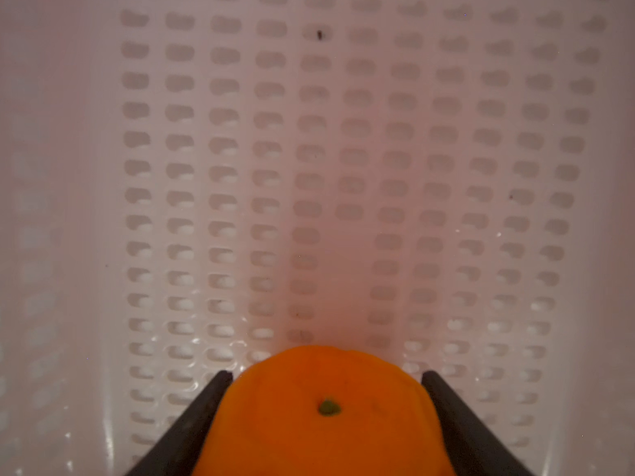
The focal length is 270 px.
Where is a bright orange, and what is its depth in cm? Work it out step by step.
Location: (271, 436)
Edges: (217, 411), (435, 411)
Apparent size = 435 - 217 = 218 px
Real size ~ 5.7 cm
Distance from the camera = focal length * real size / apparent size = 270 * 5.7 / 218 = 7.1 cm
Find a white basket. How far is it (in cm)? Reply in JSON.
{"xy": [418, 176], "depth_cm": 10.0}
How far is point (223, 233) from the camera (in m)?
0.102
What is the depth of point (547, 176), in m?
0.100
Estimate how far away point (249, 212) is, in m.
0.101
